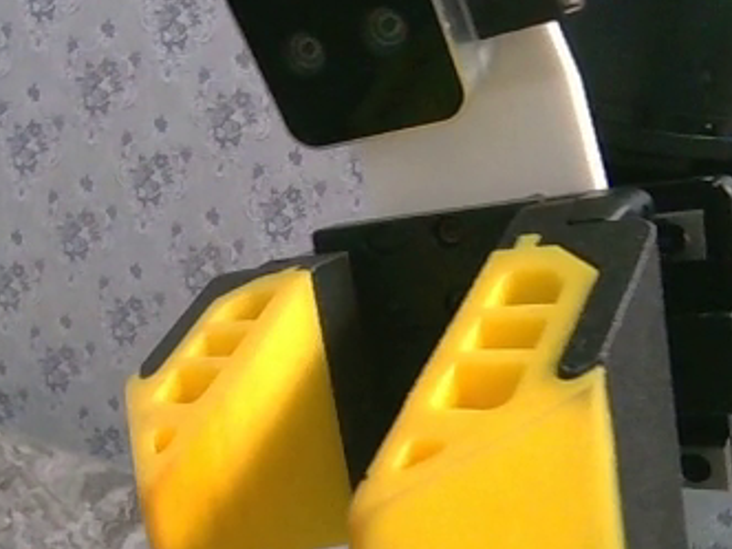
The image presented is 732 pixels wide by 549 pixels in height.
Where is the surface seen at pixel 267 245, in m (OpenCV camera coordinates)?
(-0.083, -0.024, 0.721)

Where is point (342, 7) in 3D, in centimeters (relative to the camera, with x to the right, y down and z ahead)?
(-0.5, -5.0, 16.5)

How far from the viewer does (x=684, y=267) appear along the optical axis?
0.171m

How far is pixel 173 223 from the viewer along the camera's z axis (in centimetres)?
72.6

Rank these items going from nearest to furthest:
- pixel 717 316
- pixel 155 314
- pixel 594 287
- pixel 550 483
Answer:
1. pixel 550 483
2. pixel 594 287
3. pixel 717 316
4. pixel 155 314

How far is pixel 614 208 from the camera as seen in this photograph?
0.506 feet

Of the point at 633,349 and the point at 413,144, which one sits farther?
the point at 413,144

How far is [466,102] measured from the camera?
0.554 feet

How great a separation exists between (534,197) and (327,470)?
0.216 feet

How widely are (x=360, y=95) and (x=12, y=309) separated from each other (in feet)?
2.230

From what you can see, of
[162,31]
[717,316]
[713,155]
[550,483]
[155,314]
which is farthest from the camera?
[155,314]

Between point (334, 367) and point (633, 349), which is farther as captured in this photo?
point (334, 367)

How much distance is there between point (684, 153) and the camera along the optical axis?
22.4cm

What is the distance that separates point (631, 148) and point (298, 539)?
0.426 ft

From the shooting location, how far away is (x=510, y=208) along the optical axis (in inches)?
6.72

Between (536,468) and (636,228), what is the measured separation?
0.168 ft

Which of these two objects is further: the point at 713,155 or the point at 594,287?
the point at 713,155

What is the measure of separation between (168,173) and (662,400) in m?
0.627

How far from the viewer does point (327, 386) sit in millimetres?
170

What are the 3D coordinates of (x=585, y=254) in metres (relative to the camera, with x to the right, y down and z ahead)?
(0.034, -0.003, 0.142)

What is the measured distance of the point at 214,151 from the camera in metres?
0.707

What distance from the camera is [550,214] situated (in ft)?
0.524

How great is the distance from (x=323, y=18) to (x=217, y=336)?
6.4 cm
